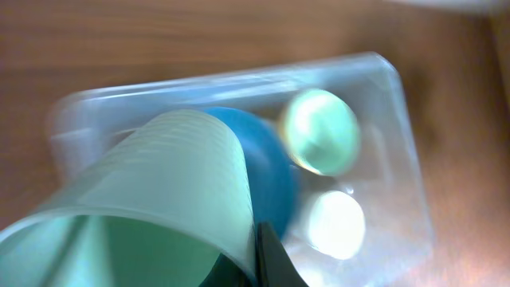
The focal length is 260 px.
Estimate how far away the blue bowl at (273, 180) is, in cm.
33.4
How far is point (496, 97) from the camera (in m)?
0.736
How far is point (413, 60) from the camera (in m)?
0.594
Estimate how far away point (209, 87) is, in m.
0.383
